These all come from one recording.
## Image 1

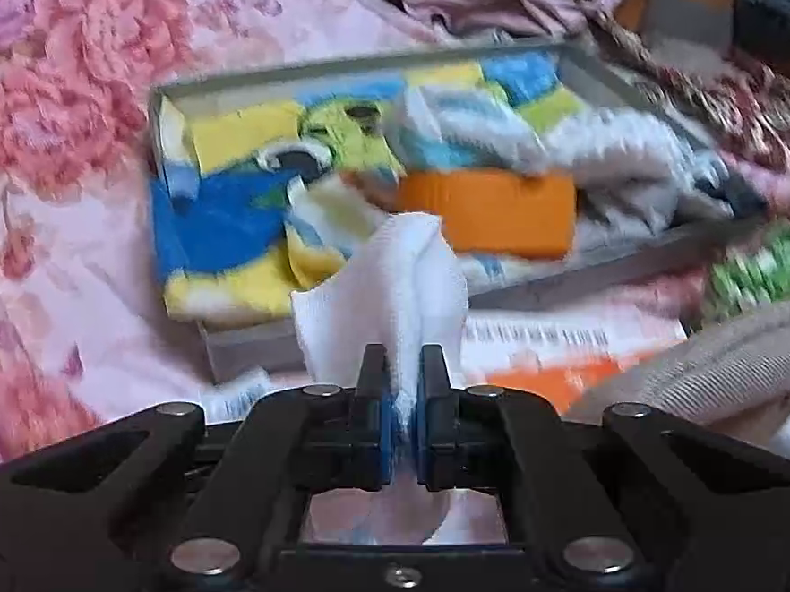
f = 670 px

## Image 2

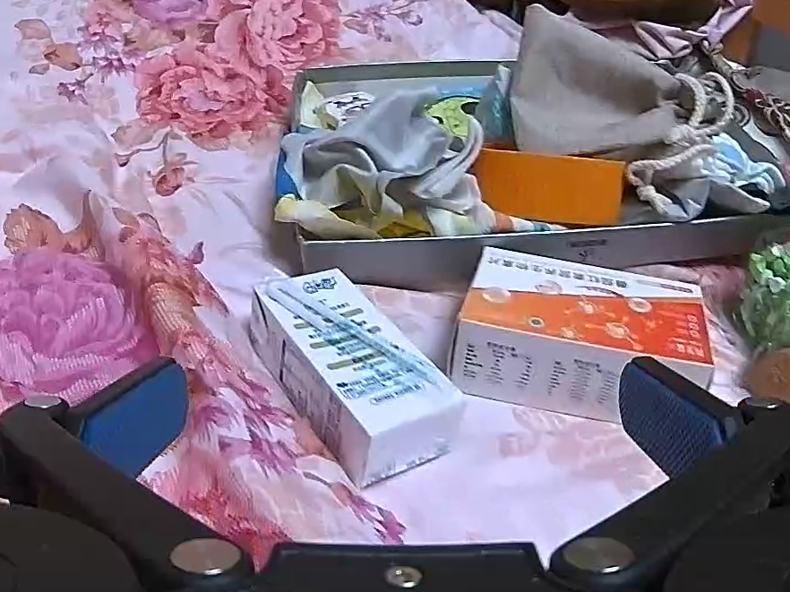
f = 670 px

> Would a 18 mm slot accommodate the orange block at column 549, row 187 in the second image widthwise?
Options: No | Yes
No
